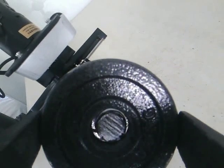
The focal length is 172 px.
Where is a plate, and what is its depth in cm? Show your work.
Location: (109, 115)
Endpoints: (42, 113), (177, 113)
Size in the image = 177 - 42 = 135 px
Physical size ≈ 7.8 cm
Depth = focal length · physical size / size in the image = 172 · 7.8 / 135 = 9.9 cm
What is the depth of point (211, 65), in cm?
32.3
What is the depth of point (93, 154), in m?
0.067
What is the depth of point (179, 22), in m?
0.441
